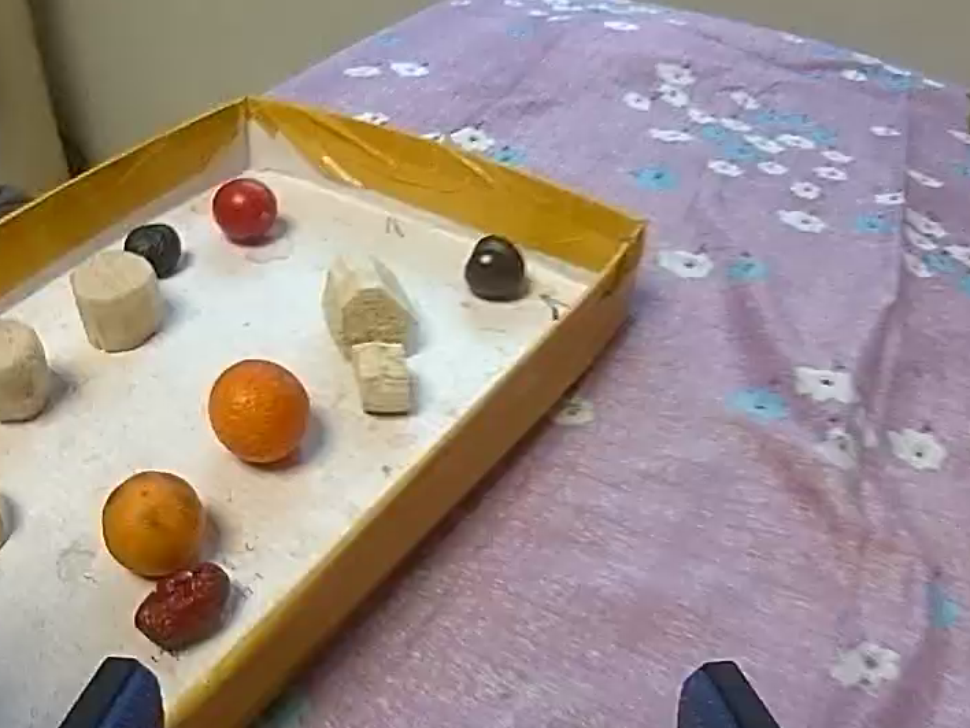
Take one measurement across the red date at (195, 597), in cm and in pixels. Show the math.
Real size ≈ 2.9 cm
Endpoints: (152, 641), (223, 570)
Apparent size = √((223 − 152)² + (641 − 570)²) = 100 px
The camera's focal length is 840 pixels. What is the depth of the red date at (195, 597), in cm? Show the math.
Depth = focal length × real size / apparent size = 840 × 2.9 / 100 = 24.4 cm
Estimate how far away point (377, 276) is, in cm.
30.6
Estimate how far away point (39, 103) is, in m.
1.774
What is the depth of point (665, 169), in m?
0.437
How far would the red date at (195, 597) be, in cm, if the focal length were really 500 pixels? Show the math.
Depth = focal length × real size / apparent size = 500 × 2.9 / 100 = 14.5 cm
